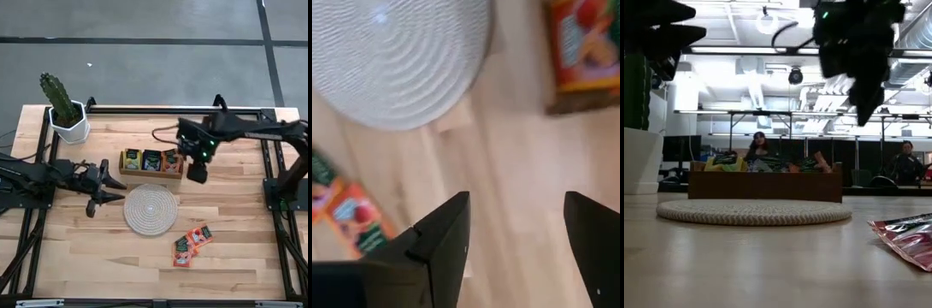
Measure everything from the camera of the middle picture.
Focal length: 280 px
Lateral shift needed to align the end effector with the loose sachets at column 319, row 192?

The lateral shift required before the jaws line up with the loose sachets at column 319, row 192 is 19 cm left.

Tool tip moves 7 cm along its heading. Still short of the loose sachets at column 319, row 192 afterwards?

Yes

